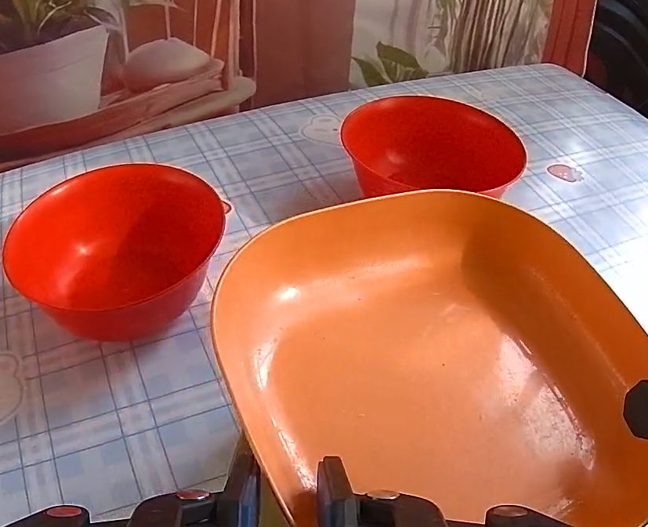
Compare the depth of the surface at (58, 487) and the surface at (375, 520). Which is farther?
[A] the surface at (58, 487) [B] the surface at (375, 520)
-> A
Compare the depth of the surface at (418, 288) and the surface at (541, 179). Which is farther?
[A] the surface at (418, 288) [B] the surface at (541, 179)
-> B
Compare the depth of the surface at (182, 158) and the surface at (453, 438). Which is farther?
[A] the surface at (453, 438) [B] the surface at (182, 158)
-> B
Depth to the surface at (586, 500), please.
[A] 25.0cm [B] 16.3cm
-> B
